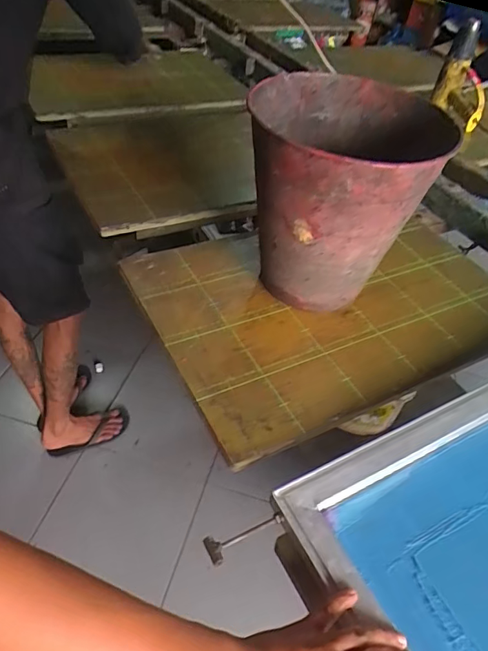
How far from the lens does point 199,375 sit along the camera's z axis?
0.63 meters

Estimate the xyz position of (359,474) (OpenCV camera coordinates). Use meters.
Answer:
(0.123, 0.159, 0.517)

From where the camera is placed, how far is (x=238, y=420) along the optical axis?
22.91 inches

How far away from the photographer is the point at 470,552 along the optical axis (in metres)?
0.49

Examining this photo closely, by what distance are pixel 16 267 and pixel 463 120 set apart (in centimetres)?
117.4

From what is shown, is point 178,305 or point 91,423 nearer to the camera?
point 178,305

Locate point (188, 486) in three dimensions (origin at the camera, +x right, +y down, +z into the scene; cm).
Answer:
(-17.9, 52.1, 156.3)

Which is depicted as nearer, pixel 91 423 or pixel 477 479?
pixel 477 479

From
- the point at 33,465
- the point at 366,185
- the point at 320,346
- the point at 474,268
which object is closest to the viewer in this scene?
the point at 366,185

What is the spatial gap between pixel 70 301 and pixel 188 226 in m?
0.40

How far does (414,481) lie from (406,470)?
15 millimetres

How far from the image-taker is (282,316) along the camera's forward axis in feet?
2.35

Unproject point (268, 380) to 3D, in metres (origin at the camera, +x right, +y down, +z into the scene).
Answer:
(0.033, 0.072, 0.635)

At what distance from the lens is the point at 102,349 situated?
1.99 m

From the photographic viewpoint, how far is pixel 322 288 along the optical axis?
686 millimetres

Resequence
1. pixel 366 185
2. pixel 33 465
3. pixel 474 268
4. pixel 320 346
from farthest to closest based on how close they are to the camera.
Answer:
pixel 33 465, pixel 474 268, pixel 320 346, pixel 366 185

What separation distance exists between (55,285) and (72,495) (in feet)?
2.53

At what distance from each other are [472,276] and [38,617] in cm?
77.8

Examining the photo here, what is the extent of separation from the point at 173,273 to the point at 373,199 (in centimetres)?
34.7

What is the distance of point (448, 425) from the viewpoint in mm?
567

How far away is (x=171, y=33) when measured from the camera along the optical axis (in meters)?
1.58

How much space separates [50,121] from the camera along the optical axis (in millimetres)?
1187
